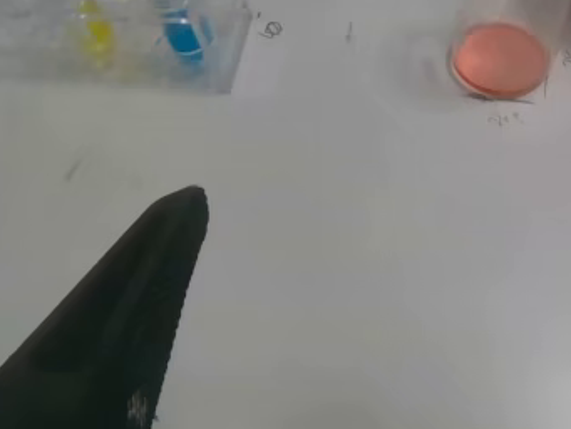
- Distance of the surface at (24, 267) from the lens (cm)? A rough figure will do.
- Somewhere near 38 centimeters.
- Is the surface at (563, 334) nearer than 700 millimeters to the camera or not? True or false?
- True.
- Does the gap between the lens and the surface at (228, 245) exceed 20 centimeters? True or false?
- True.
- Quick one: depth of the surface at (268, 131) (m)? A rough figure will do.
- Roughly 0.40 meters from the viewpoint.
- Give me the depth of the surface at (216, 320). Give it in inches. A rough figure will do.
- Somewhere near 13 inches.
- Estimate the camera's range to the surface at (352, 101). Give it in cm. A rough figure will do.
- It's roughly 40 centimeters from the lens.
